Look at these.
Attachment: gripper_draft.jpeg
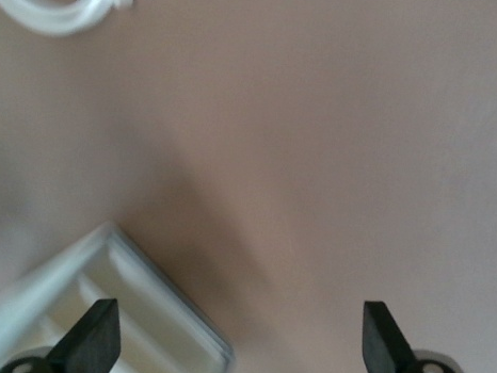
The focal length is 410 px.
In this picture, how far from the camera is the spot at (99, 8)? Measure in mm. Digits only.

398

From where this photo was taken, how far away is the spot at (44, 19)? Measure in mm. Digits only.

418

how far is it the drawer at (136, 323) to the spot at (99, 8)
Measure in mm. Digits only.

396

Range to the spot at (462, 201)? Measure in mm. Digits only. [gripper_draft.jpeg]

395

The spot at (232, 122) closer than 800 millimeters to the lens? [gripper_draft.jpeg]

yes

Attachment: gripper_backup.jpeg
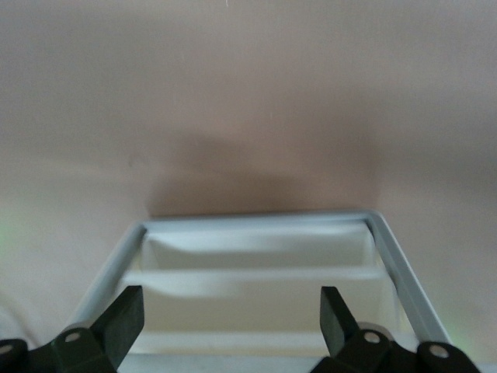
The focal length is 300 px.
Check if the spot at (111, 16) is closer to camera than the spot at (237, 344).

no

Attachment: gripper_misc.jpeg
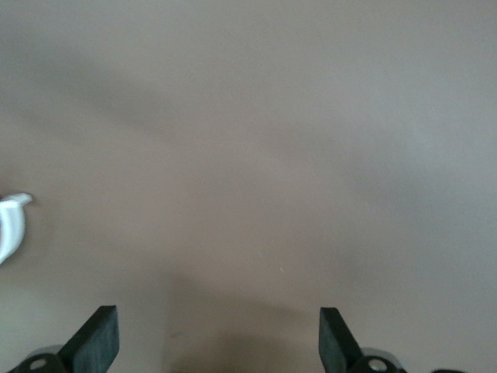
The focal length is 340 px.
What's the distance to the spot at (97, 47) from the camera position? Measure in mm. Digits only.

345

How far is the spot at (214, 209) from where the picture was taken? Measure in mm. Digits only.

409

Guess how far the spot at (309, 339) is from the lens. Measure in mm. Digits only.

484

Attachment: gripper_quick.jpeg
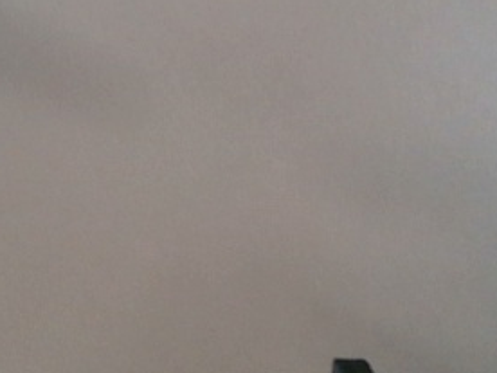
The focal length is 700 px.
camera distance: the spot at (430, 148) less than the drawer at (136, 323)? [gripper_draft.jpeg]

yes

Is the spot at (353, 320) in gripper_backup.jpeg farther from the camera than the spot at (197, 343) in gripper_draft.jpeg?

no

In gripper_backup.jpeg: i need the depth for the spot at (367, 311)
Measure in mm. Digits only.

277

